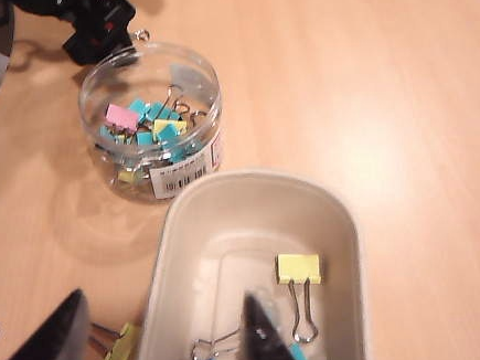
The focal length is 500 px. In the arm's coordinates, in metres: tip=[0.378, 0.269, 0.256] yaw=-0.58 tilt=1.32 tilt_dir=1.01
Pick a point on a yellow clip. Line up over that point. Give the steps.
Yellow clip: pixel (299, 266)
Spot straight below the gripper: below the image
Gap right in the image ≈ 0.049 m
Gap up in the image ≈ 0.106 m
Image right, in the arm's axes = (cos(yaw), sin(yaw)) = (cos(-0.58), sin(-0.58)) = (0.836, -0.548)
Image up, in the arm's axes = (-sin(yaw), cos(yaw)) = (0.548, 0.836)
Move = gap right * image right + gap up * image up = 0.049 * (0.836, -0.548) + 0.106 * (0.548, 0.836) = (0.099, 0.062) m
New position = tip + move = (0.378, 0.269) + (0.099, 0.062) = (0.477, 0.331) m
Length of the move = sqrt(0.099^2 + 0.062^2) = 0.117 m
Lined up already (within 0.02 m)? 0.117 >= 0.02, so no
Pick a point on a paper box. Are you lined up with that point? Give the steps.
Paper box: pixel (180, 231)
Spot straight below the gripper: below the image
Gap right in the image ≈ -0.021 m
Gap up in the image ≈ 0.113 m
Image right, in the arm's axes = (cos(yaw), sin(yaw)) = (cos(-0.58), sin(-0.58)) = (0.836, -0.548)
Image up, in the arm's axes = (-sin(yaw), cos(yaw)) = (0.548, 0.836)
Move = gap right * image right + gap up * image up = -0.021 * (0.836, -0.548) + 0.113 * (0.548, 0.836) = (0.044, 0.106) m
New position = tip + move = (0.378, 0.269) + (0.044, 0.106) = (0.422, 0.375) m
Length of the move = sqrt(0.044^2 + 0.106^2) = 0.115 m
Lined up (within 0.02 m)? 0.115 >= 0.02, so no
